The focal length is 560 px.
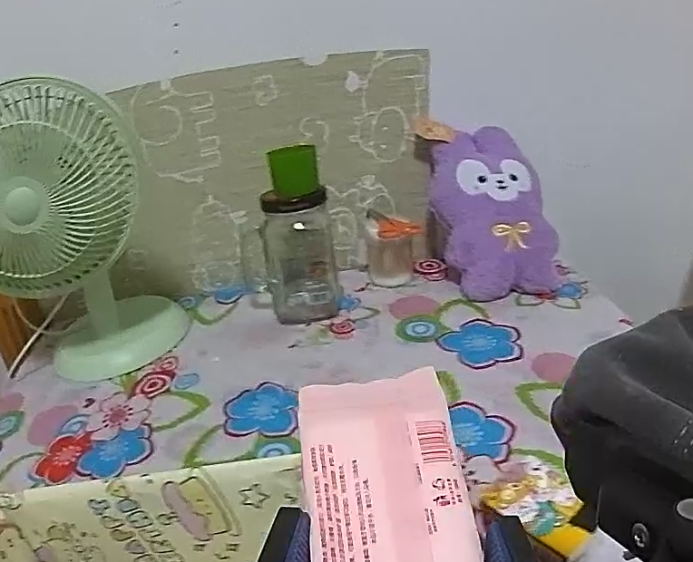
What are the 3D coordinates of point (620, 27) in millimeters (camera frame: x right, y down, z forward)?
(368, -374, 661)

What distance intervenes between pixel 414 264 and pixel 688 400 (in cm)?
64.0

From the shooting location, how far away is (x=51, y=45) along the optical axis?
58.8 cm

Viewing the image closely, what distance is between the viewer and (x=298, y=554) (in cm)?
10.3

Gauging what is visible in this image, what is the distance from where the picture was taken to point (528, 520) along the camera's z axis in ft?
0.970

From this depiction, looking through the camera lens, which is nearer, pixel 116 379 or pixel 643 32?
pixel 116 379

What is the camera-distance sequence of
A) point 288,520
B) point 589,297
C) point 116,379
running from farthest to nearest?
point 589,297 > point 116,379 > point 288,520

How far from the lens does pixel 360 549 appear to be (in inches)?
4.39

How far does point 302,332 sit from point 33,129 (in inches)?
13.63

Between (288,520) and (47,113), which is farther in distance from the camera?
(47,113)

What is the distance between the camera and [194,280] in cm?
73.5

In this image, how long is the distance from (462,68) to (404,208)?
202 mm

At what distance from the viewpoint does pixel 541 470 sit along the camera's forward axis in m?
0.333

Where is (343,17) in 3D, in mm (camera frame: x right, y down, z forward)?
(-9, -325, 632)

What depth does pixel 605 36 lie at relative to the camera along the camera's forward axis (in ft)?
2.188

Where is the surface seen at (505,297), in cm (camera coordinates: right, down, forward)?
(18.2, 1.7, 62.3)

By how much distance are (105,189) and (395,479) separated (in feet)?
1.426

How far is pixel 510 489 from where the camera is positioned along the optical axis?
32.2 cm

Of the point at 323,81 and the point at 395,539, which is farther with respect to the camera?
the point at 323,81

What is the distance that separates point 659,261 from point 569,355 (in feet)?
1.441

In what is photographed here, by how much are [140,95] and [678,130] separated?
2.478 ft

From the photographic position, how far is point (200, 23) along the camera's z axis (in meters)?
0.613

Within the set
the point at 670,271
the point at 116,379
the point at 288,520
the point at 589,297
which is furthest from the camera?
the point at 670,271
